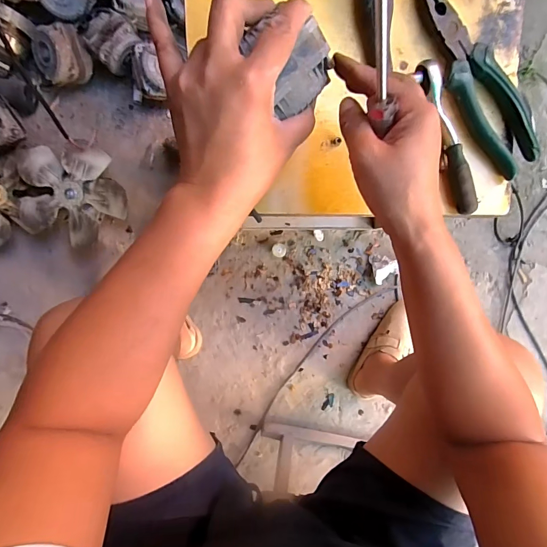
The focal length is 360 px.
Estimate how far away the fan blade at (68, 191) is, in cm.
66.7
